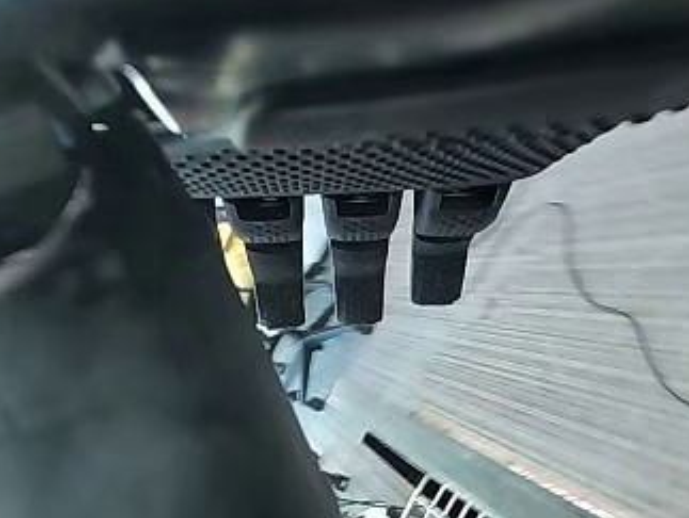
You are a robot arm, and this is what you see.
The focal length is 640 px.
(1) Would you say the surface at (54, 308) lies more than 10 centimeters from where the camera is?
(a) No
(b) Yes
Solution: (a)
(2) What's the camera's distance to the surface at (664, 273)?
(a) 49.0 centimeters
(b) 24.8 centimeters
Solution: (a)
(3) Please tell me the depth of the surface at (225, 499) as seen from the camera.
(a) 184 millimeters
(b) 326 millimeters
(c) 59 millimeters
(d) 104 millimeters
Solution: (c)
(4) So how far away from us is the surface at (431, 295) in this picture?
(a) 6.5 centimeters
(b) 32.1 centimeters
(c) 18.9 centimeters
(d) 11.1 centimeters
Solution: (c)
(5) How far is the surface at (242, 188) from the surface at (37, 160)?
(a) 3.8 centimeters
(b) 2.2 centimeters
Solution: (a)
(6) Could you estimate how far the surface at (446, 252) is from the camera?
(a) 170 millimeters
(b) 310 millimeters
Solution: (a)
